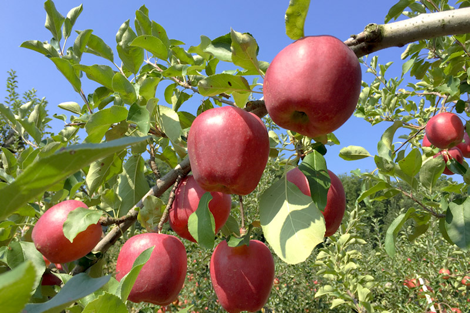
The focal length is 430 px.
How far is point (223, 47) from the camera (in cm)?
41.0
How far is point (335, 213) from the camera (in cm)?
44.5
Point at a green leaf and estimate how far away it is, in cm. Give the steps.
Position in the image: (290, 221)
Opposite edges: (275, 182), (305, 259)
Span in the image = sqrt((305 - 275)^2 + (259 - 182)^2) = 83 px
Real span: about 7.0 cm
Distance = focal length * real span / span in the image = 430 * 7.0 / 83 = 36.3 cm
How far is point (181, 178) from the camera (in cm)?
46.9
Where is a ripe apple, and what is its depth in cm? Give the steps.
Position in the image: (313, 85)
Opposite edges: (281, 126), (343, 44)
Span in the image = sqrt((343 - 281)^2 + (126 - 44)^2) = 103 px
Real span: about 8.2 cm
Distance = focal length * real span / span in the image = 430 * 8.2 / 103 = 34.2 cm
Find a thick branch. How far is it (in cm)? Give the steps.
Position in the image: (140, 205)
Opposite edges: (94, 251), (188, 159)
Span in the image = sqrt((188 - 94)^2 + (251 - 159)^2) = 132 px
Real span: about 14.3 cm
Distance = focal length * real span / span in the image = 430 * 14.3 / 132 = 46.6 cm
